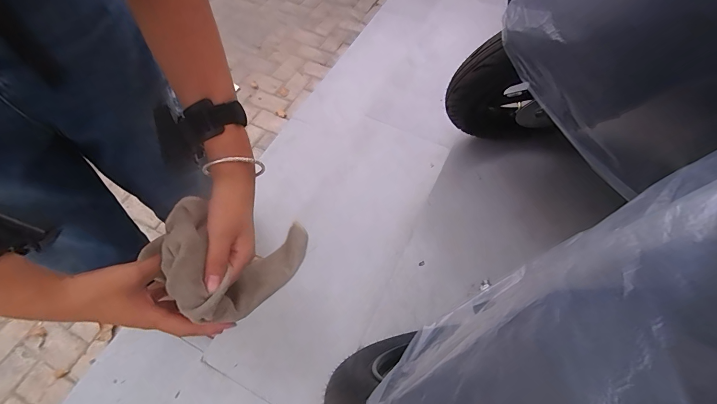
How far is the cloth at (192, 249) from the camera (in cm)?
36.7
